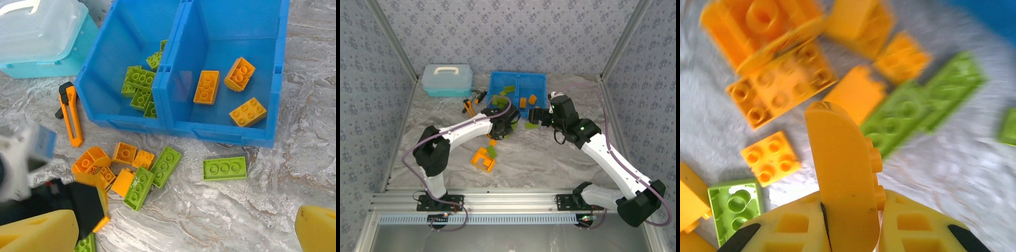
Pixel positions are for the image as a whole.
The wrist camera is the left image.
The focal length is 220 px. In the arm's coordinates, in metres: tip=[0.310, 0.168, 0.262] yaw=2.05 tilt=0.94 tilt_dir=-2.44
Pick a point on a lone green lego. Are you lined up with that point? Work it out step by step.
Lone green lego: at (224, 167)
Going straight down, the gripper lands at: (239, 237)
Offset right in the picture ~ -0.010 m
Offset up in the picture ~ 0.095 m
Picture right, in the arm's axes = (cos(yaw), sin(yaw)) = (cos(2.05), sin(2.05)) = (-0.461, 0.887)
Picture up, in the arm's axes = (-sin(yaw), cos(yaw)) = (-0.887, -0.461)
Move = offset right * picture right + offset up * picture up = -0.010 * (-0.461, 0.887) + 0.095 * (-0.887, -0.461) = (-0.080, -0.053) m
Goal = tip + move = (0.310, 0.168) + (-0.080, -0.053) = (0.230, 0.115) m
Distance to move = sqrt((-0.080)**2 + (-0.053)**2) = 0.096 m
Lined up (within 0.02 m)? 0.096 >= 0.02, so no
